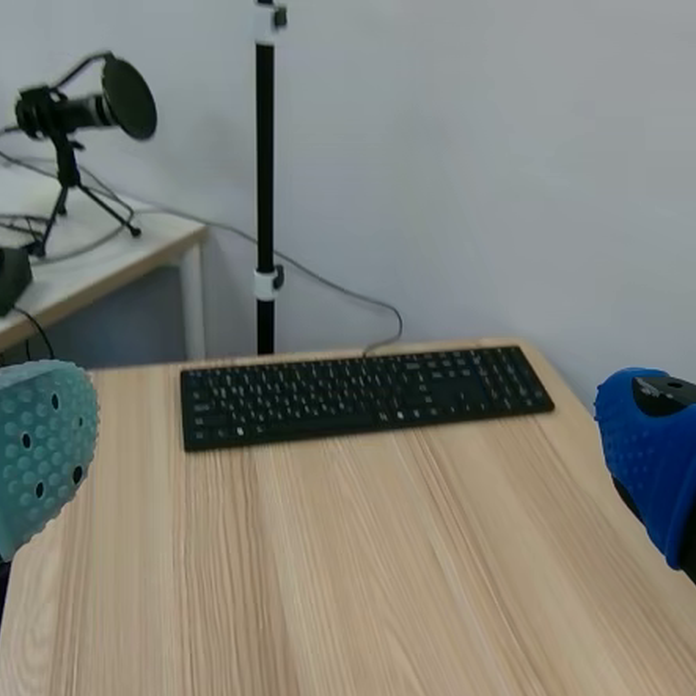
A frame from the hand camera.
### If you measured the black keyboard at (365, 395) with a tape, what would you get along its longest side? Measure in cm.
My estimate is 40.7 cm.

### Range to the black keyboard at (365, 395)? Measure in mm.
About 683 mm.

